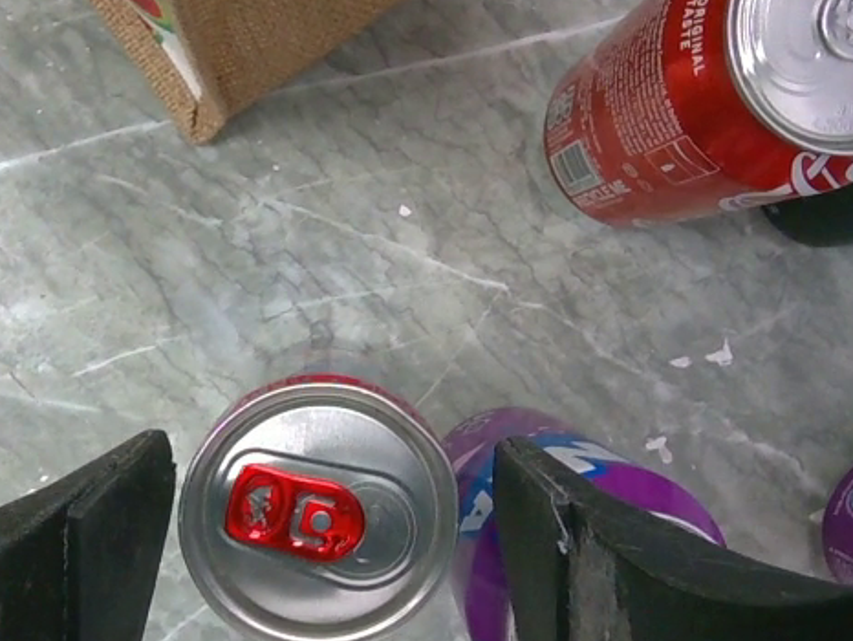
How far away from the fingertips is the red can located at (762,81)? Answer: Approx. 0.114 metres
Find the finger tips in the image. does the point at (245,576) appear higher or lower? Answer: Lower
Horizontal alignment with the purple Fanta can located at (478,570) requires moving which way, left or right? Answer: Right
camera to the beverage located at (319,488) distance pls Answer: Approx. 0.130 metres
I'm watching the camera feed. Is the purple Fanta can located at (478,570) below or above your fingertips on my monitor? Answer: Below
